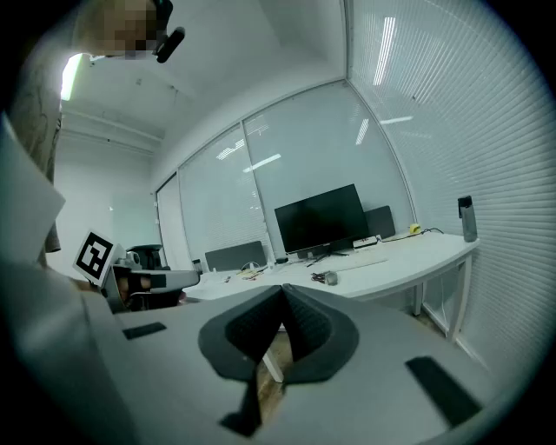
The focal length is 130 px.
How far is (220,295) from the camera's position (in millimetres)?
725

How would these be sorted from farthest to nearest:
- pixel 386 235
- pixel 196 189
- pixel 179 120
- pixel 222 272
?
pixel 179 120, pixel 196 189, pixel 222 272, pixel 386 235

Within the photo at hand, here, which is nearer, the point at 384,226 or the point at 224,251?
the point at 384,226

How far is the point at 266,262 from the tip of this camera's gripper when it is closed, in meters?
1.13

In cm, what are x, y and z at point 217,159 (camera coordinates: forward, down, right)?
(144.1, -76.4, -76.9)

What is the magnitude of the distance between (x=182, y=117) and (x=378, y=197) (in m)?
3.34

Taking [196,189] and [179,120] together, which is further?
[179,120]

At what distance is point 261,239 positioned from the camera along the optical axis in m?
1.23

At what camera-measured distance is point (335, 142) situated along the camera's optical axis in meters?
1.00

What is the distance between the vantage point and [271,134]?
1203mm

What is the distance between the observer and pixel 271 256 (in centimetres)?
119.6

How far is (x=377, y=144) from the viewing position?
0.88 metres

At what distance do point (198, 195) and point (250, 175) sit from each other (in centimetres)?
82.7

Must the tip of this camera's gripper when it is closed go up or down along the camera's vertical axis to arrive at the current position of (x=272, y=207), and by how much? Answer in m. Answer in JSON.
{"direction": "up", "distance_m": 0.185}

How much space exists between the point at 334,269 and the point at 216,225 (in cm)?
129.6

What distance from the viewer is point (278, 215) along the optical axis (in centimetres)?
100.5

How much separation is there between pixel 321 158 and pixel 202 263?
70.99 inches

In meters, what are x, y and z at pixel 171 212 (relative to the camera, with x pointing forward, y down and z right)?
(1.797, -0.149, -1.782)

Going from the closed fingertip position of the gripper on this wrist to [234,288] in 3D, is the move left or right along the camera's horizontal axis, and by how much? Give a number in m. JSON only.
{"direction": "left", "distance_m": 0.300}

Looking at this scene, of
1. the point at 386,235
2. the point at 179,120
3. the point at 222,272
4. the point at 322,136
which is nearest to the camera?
the point at 386,235

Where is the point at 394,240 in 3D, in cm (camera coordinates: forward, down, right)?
(75.6, 13.3, 81.3)

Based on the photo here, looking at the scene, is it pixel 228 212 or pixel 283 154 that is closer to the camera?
pixel 283 154

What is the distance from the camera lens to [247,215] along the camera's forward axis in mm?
1284

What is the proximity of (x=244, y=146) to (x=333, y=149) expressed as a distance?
922mm

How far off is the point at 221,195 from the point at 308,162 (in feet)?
3.25

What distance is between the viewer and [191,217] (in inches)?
62.69

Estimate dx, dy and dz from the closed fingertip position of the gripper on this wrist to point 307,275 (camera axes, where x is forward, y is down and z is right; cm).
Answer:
(62.6, 26.1, 17.0)
